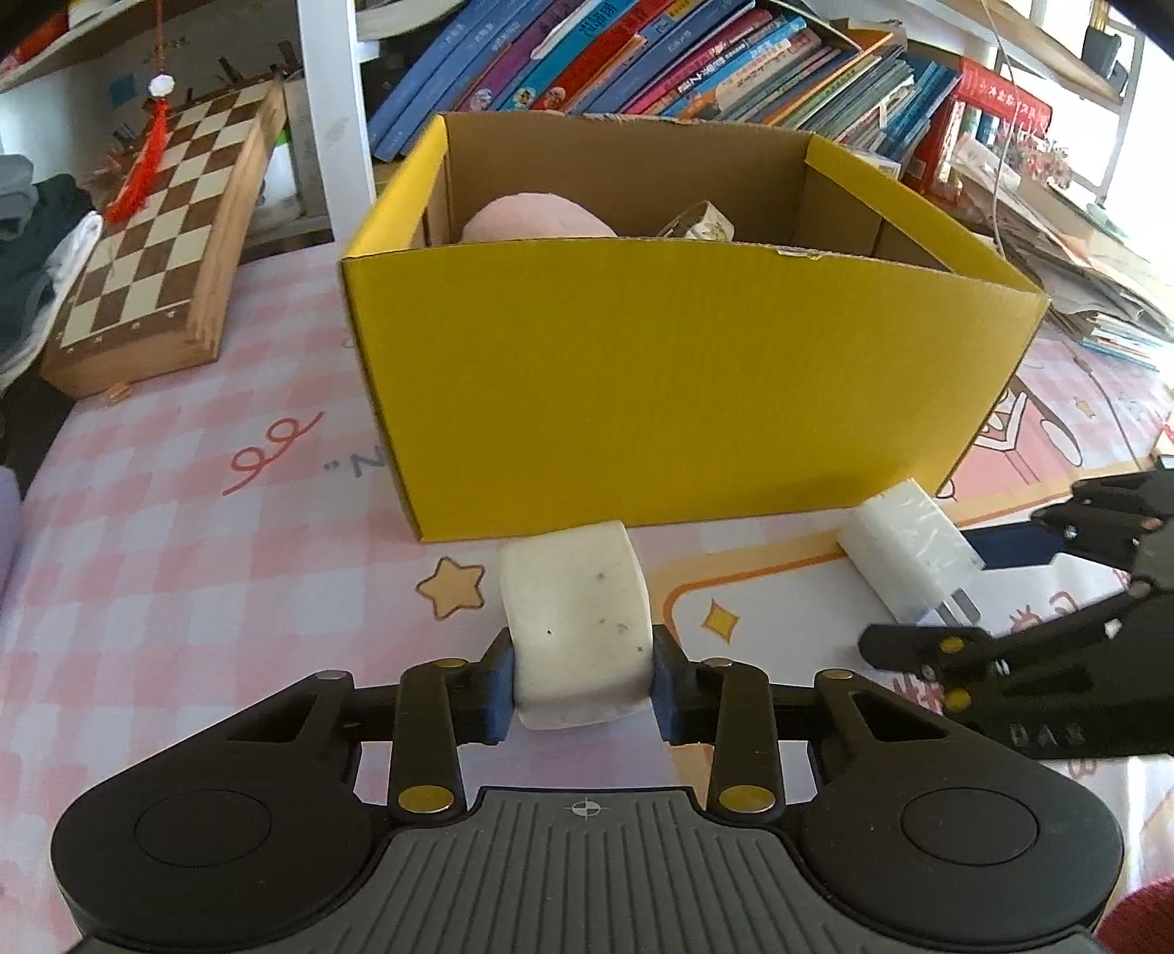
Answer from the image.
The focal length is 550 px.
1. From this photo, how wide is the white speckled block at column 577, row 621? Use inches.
Around 1.4 inches.
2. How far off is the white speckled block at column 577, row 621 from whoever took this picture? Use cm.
Around 13.3 centimetres.
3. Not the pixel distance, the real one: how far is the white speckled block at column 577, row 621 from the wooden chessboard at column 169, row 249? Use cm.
Around 34.9 centimetres.
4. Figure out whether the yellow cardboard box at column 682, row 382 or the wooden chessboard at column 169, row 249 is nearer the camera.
The yellow cardboard box.
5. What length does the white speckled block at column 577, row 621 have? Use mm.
Around 53 millimetres.
